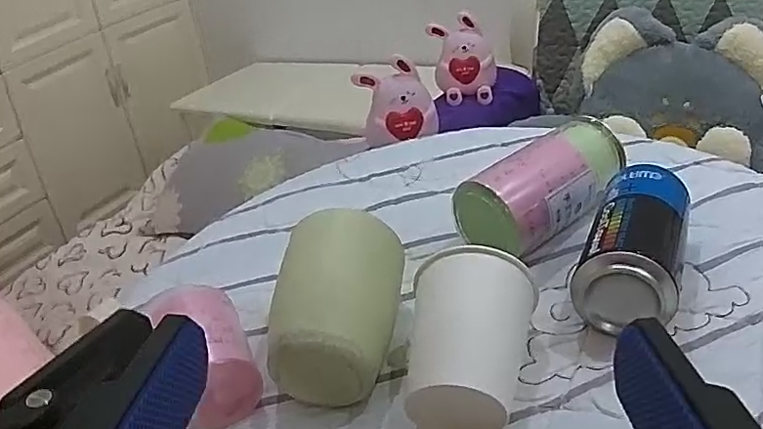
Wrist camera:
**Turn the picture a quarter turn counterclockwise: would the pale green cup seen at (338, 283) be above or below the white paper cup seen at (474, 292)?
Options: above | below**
below

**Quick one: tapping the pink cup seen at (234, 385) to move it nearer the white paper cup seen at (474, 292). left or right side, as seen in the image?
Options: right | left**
left

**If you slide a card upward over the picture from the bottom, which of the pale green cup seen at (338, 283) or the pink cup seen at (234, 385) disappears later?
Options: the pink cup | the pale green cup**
the pale green cup

